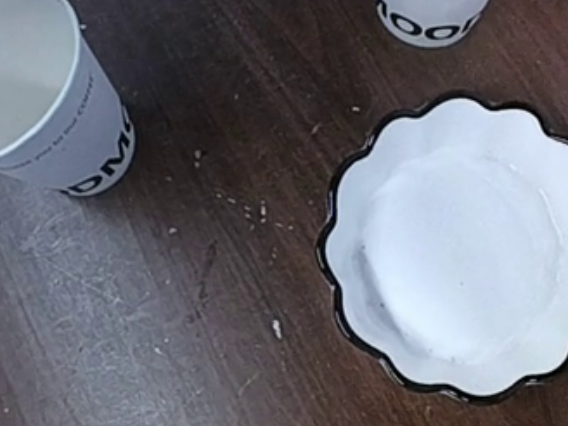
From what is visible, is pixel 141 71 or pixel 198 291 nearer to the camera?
pixel 198 291

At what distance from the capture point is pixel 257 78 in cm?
32.8

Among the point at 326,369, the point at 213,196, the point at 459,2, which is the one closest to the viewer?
the point at 459,2

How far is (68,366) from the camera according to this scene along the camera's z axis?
0.30 meters

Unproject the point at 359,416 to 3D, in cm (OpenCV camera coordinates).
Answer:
(3.9, 10.2, 28.4)

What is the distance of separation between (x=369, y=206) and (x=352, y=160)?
0.113 feet

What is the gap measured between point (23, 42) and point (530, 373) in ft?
0.93

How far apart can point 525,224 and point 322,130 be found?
0.392 ft

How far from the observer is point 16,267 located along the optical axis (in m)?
0.32

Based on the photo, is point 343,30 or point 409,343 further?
point 343,30

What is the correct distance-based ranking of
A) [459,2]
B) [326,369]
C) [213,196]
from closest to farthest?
1. [459,2]
2. [326,369]
3. [213,196]

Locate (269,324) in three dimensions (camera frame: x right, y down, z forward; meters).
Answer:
(-0.007, 0.057, 0.298)

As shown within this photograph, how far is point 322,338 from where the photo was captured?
0.29 metres

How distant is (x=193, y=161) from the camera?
32.1 centimetres

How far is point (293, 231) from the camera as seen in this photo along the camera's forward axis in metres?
0.31

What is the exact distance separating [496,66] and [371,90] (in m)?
0.07

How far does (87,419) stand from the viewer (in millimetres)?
295

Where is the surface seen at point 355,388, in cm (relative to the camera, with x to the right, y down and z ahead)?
(3.7, 8.8, 28.7)

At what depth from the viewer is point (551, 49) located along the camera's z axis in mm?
315

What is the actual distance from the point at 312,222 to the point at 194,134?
0.272ft

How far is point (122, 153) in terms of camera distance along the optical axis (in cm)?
30.5

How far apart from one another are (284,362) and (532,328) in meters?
0.13

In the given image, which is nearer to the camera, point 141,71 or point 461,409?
point 461,409
